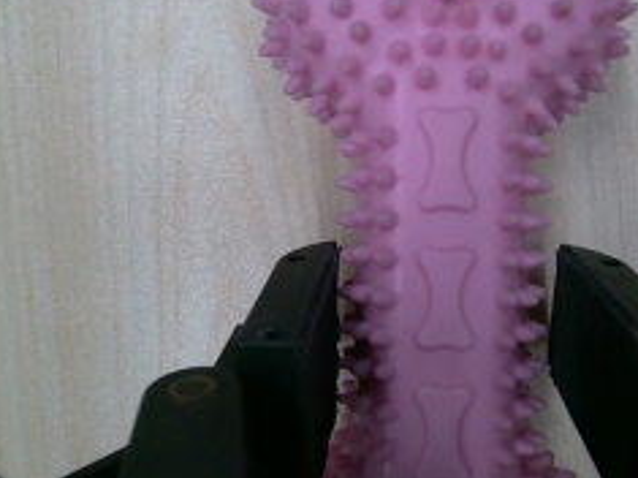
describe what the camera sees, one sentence A pink rubbery toy covered in spikes and nubs lies on a pale wood-grain surface, with black gripper fingers on either side of it.
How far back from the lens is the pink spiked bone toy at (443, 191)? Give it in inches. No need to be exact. 3
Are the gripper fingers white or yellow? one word Black
